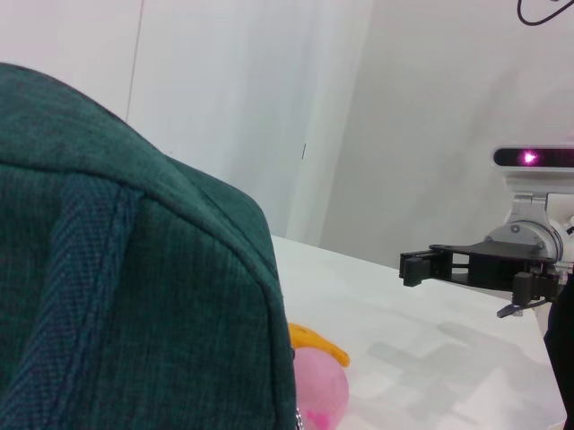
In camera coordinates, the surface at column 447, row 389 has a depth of 18.9 inches.
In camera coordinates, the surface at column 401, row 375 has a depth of 19.2 inches.
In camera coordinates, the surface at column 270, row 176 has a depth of 46.7 inches.
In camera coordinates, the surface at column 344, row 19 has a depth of 53.3 inches.
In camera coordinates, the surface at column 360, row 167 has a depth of 61.2 inches.
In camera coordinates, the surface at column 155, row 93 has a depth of 29.5 inches.
